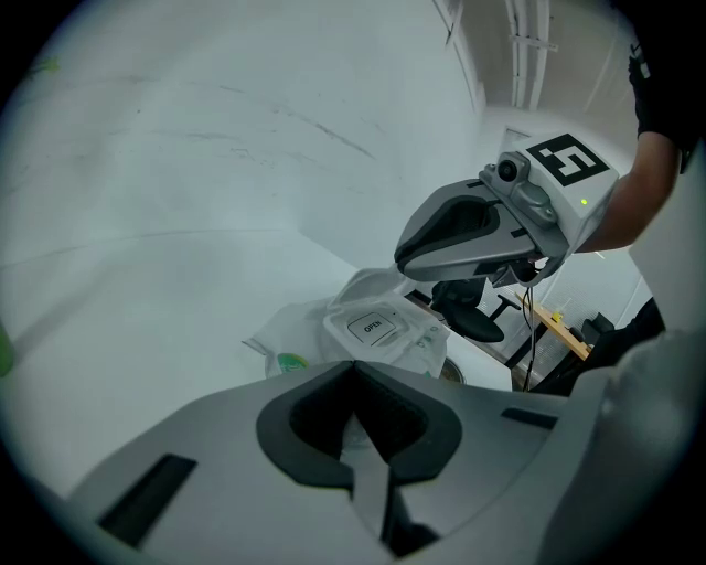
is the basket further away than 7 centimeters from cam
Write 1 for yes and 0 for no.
I don't see the basket anywhere in the frame.
Give me the range from the camera to the spot at pixel [260, 275]. Roughly is fine.
The depth is 25 centimeters.
distance camera the lid
Roughly is fine.
Somewhere near 15 centimeters.
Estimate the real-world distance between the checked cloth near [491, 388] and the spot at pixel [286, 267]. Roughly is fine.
No checked cloth in view, so I can't say.
The spot at pixel [343, 203] — depth? Roughly is fine.
Somewhere near 61 centimeters.
